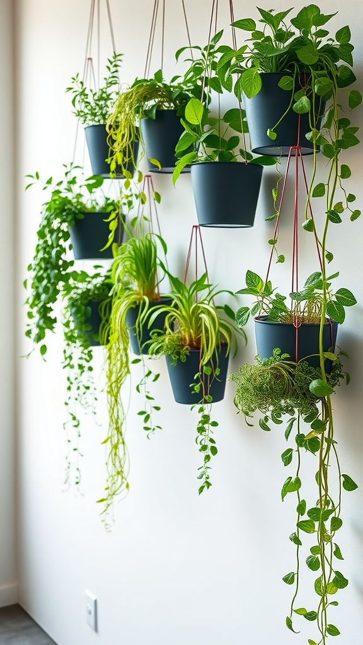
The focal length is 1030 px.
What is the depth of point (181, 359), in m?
2.703
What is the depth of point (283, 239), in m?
2.605
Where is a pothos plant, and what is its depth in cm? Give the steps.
Position in the image: (305, 407)
Opposite edges: (321, 642), (328, 191)
Apparent span = sqrt((328 - 321)**2 + (642 - 191)**2) = 451 px
Real span ~ 101.7 cm
Depth = focal length * real span / apparent span = 1030 * 101.7 / 451 = 232.3 cm
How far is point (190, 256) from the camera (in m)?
2.988
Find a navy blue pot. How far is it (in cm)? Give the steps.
Position in the image: (289, 340)
Opposite edges: (256, 334), (334, 344)
Apparent span = sqrt((334 - 256)**2 + (344 - 334)**2) = 79 px
Real span ~ 17.7 cm
Depth = focal length * real span / apparent span = 1030 * 17.7 / 79 = 230.8 cm
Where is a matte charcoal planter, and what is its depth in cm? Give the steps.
Position in the image: (271, 114)
Opposite edges: (261, 74), (288, 154)
Apparent span = sqrt((288 - 261)**2 + (154 - 74)**2) = 84 px
Real span ~ 18.6 cm
Depth = focal length * real span / apparent span = 1030 * 18.6 / 84 = 228.1 cm
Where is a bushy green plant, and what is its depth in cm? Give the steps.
Position in the image: (126, 296)
Opposite edges: (106, 515), (139, 237)
Apparent span = sqrt((139 - 106)**2 + (515 - 237)**2) = 280 px
Real span ~ 83.0 cm
Depth = focal length * real span / apparent span = 1030 * 83.0 / 280 = 305.3 cm
